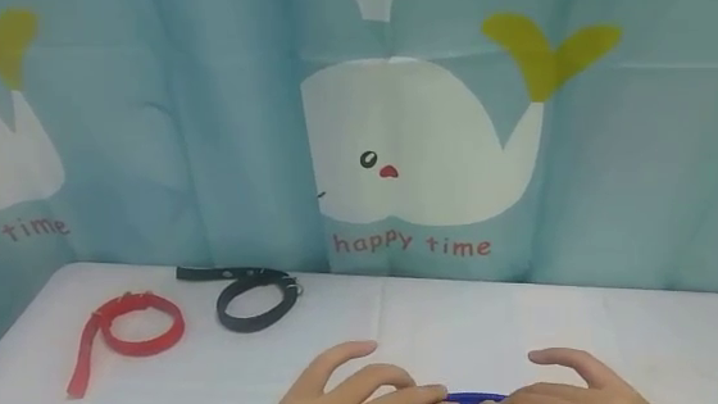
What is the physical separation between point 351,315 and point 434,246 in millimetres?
126

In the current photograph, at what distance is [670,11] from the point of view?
490mm

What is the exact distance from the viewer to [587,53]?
1.705 ft

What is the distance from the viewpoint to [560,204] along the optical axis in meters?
0.631

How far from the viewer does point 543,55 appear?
534 mm

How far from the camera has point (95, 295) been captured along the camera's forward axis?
26.11 inches

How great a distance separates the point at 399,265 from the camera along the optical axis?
2.327ft

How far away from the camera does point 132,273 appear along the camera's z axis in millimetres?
700

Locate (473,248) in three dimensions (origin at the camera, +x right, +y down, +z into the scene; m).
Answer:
(0.129, 0.058, 0.675)

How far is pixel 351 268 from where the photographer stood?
27.71 inches

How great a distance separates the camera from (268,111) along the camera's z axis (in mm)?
573

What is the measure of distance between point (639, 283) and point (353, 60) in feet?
1.430

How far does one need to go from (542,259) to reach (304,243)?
0.273 m

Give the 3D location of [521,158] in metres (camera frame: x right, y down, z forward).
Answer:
(0.160, -0.047, 0.604)

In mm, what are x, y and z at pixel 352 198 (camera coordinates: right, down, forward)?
(-7, -3, 634)
